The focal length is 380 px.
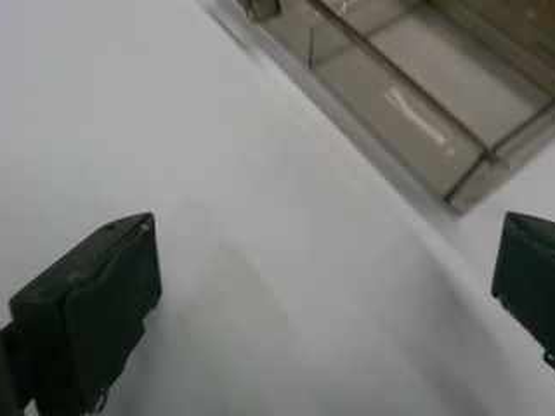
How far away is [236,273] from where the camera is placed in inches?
4.46

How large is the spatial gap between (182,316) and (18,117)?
0.096 meters

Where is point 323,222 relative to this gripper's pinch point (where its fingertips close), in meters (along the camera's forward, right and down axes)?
(0.009, 0.001, -0.004)

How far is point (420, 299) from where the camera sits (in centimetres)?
11.0

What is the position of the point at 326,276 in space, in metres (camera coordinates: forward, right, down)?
(0.113, 0.015, 0.021)

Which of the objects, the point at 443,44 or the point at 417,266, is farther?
the point at 443,44

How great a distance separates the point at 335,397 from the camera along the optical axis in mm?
99

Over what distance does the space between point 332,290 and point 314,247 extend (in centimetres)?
1.4

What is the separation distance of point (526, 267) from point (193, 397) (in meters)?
0.086

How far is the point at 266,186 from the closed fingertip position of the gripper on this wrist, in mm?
27

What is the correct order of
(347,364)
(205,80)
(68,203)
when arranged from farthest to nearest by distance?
(205,80)
(68,203)
(347,364)

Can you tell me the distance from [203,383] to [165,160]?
72 millimetres

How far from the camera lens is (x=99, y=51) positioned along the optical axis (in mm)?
152

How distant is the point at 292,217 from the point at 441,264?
4.9 centimetres

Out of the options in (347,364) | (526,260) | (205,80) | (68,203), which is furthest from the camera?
(205,80)

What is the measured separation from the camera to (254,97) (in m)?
0.142

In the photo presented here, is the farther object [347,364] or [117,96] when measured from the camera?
[117,96]

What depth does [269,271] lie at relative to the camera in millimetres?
114

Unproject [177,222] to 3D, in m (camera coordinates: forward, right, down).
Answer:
(0.120, -0.031, 0.005)

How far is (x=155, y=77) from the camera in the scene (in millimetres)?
146

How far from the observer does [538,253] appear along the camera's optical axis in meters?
0.072

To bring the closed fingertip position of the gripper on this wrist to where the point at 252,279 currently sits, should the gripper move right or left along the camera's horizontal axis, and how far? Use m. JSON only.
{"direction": "left", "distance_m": 0.021}

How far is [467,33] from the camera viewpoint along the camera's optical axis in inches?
6.16

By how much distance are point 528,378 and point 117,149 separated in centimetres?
14.5

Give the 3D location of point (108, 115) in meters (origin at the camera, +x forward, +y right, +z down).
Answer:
(0.138, -0.061, -0.033)

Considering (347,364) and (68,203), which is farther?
(68,203)

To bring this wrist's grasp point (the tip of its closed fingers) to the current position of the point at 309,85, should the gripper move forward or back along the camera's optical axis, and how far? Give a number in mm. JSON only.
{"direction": "forward", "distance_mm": 33}
